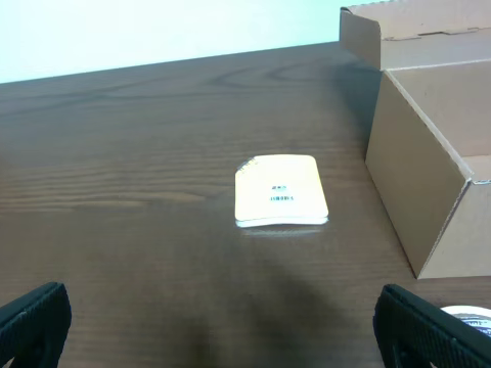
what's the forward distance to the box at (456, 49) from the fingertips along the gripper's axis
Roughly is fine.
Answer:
26cm
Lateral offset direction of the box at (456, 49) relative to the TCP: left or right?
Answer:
right
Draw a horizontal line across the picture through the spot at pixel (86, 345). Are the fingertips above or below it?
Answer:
above
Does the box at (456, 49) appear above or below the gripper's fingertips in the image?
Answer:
above
